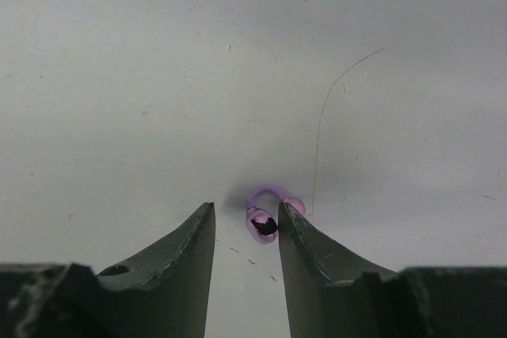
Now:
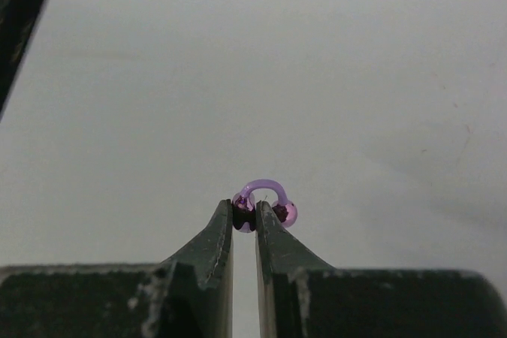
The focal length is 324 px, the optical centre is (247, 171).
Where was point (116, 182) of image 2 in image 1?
out of view
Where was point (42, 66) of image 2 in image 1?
out of view
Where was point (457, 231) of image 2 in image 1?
out of view
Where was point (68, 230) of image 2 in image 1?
out of view
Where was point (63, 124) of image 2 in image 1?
out of view
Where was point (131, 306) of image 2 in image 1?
on the gripper
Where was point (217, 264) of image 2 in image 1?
on the gripper
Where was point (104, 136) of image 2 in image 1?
out of view
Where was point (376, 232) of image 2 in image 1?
out of view
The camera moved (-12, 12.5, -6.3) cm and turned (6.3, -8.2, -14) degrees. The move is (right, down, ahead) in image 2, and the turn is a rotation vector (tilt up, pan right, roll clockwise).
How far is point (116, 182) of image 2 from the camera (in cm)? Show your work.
Match in image 1: out of view, so can't triangulate
Depth by eye ≈ 22.2 cm
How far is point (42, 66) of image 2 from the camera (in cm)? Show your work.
Match in image 1: out of view, so can't triangulate
Depth by eye ≈ 21.8 cm
